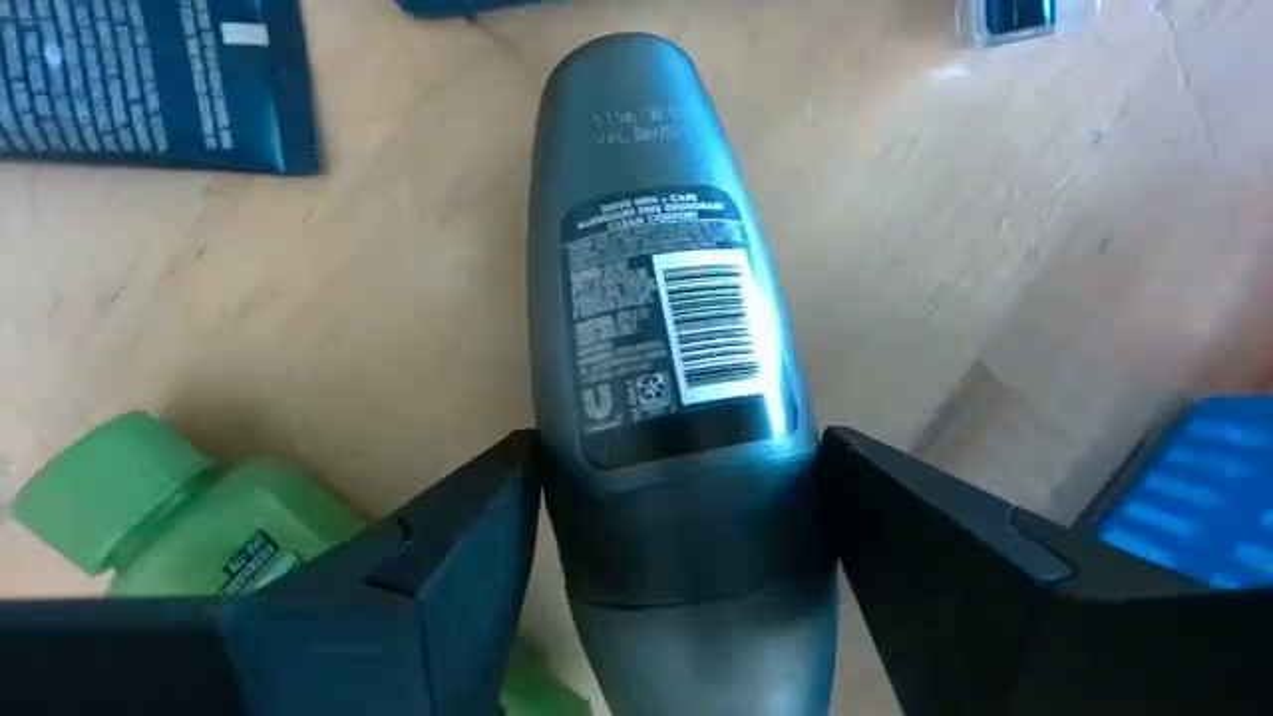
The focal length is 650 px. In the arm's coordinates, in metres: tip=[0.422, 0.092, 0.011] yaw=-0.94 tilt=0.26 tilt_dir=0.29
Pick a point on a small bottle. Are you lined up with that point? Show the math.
Small bottle: at (166, 518)
Spot straight below the gripper: (696, 466)
Offset right in the image ≈ -0.084 m
Offset up in the image ≈ -0.006 m
Image right, in the arm's axes = (cos(yaw), sin(yaw)) = (cos(-0.94), sin(-0.94)) = (0.590, -0.808)
Image up, in the arm's axes = (-sin(yaw), cos(yaw)) = (0.808, 0.590)
Move = offset right × image right + offset up × image up = -0.084 × (0.590, -0.808) + (-0.006) × (0.808, 0.590) = (-0.054, 0.064) m
Target = tip + move = (0.422, 0.092) + (-0.054, 0.064) = (0.368, 0.156) m
Length of the move = √((-0.054)² + 0.064²) = 0.084 m
Lined up (within 0.02 m)? 0.084 ≥ 0.02, so no
